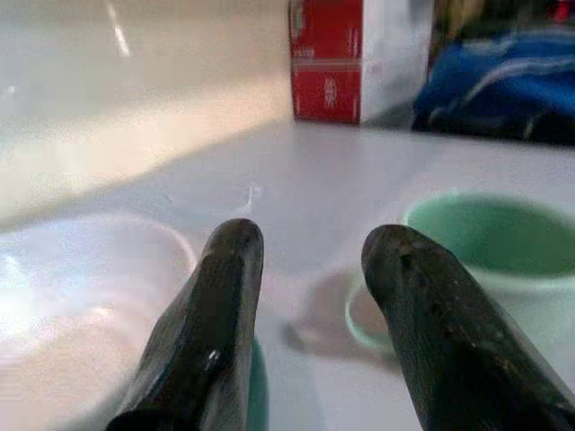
camera-to-pixel (544, 21) distance (millimeters): 819
shallower of pixel (133, 259) and pixel (80, 186): pixel (133, 259)
which farther pixel (4, 224) or pixel (116, 364): pixel (4, 224)
